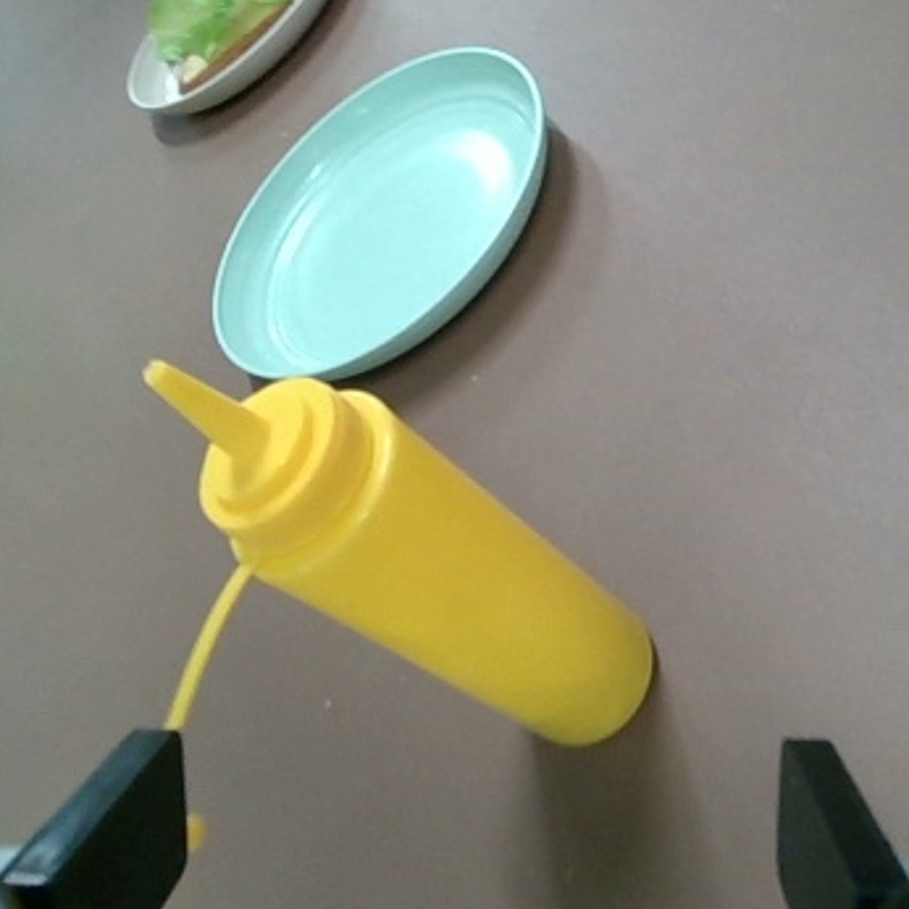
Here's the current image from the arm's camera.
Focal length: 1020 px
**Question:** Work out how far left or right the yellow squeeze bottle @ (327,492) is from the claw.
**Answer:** left 4 cm

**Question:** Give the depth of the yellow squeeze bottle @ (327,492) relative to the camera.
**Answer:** 21 cm

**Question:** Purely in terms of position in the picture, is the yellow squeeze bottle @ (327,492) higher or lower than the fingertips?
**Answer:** higher

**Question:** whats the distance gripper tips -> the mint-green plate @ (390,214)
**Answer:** 39 cm

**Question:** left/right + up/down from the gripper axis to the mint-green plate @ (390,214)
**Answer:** left 7 cm, then up 11 cm

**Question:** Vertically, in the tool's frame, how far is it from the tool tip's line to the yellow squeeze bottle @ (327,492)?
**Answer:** up 3 cm

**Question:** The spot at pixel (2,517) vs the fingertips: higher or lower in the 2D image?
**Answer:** higher

